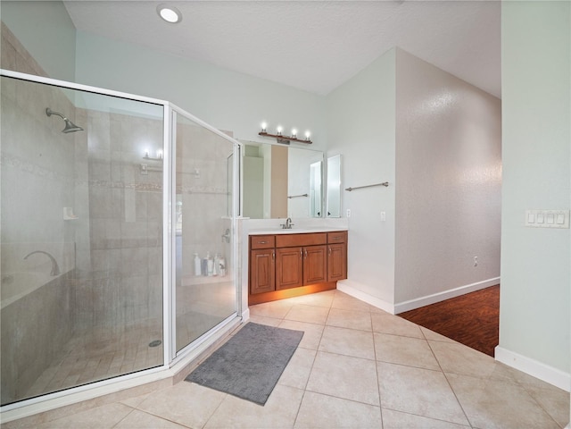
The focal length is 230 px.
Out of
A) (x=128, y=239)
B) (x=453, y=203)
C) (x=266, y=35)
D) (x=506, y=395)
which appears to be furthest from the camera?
(x=453, y=203)

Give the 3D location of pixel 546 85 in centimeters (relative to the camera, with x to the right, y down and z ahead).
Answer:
(164, -81, 146)

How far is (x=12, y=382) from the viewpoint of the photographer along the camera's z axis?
1.24m

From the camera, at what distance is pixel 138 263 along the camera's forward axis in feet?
6.25

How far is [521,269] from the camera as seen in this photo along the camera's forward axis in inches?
62.1

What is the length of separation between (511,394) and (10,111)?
3292mm

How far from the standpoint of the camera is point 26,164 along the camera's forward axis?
1413 mm

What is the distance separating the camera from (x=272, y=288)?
8.62 ft

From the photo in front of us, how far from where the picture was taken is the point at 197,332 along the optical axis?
180 centimetres

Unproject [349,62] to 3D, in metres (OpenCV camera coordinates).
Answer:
(0.75, -1.78, 2.72)

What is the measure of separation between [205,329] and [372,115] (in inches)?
110

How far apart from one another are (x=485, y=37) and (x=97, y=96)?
3.44 metres

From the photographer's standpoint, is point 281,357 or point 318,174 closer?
point 281,357

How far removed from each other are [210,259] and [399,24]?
2803mm

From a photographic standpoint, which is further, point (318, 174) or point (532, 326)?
point (318, 174)

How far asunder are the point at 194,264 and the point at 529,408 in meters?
2.35

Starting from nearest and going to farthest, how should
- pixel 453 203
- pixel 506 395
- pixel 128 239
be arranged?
pixel 506 395
pixel 128 239
pixel 453 203

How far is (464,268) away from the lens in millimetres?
2986

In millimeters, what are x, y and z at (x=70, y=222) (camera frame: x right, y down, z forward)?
(-1586, 56, 1718)

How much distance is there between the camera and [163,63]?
2.57 metres

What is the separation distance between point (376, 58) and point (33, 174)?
3252mm

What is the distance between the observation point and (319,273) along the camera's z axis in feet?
9.55

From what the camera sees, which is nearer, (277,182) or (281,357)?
(281,357)
